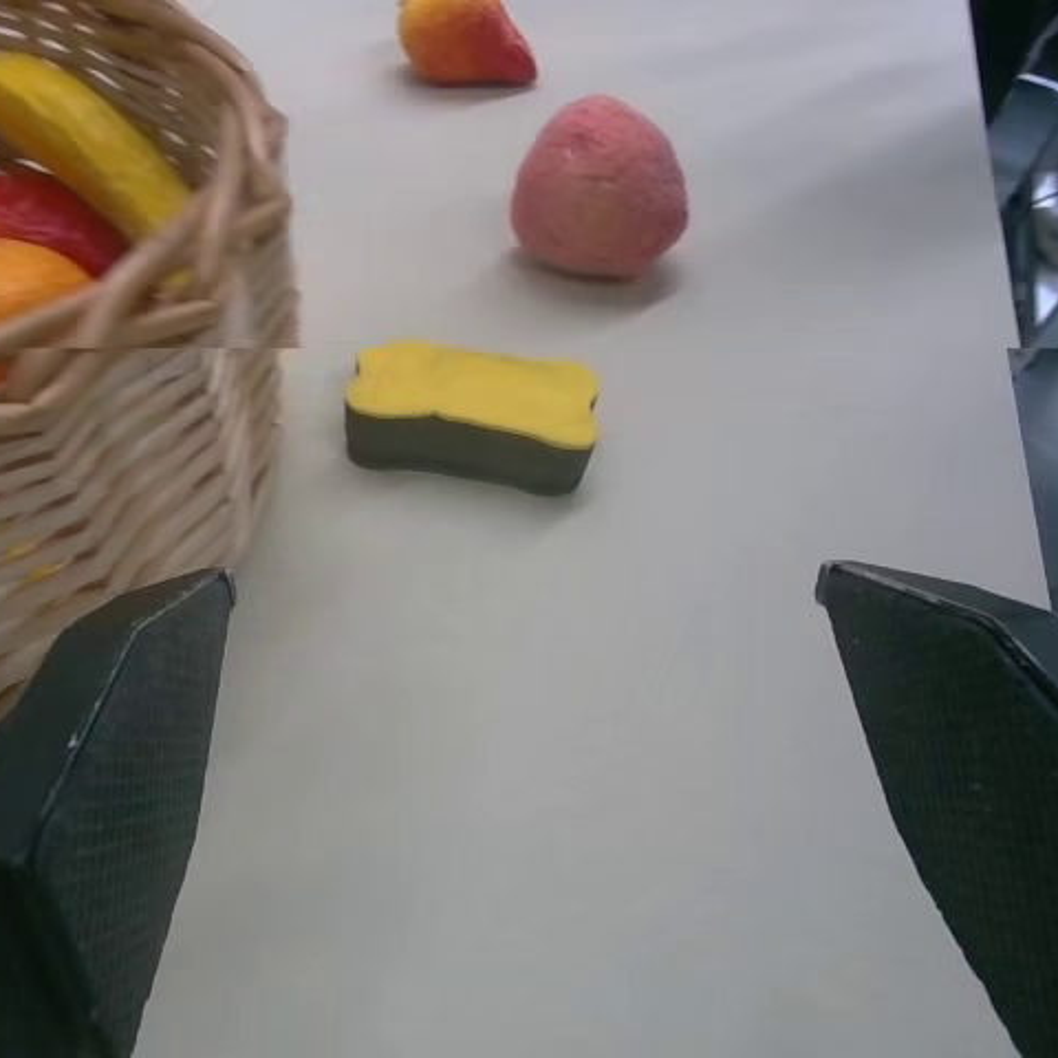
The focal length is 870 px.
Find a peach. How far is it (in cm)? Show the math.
Location: (598, 197)
Endpoints: (528, 154), (682, 231)
Size in pixels = sqrt((682 - 528)^2 + (231 - 154)^2) = 172 px
Actual size: about 6.1 cm
Distance from the camera = focal length * actual size / size in pixels = 870 * 6.1 / 172 = 30.9 cm
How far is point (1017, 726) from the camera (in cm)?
6.8
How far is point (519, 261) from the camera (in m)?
0.341
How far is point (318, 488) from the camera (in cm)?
25.3
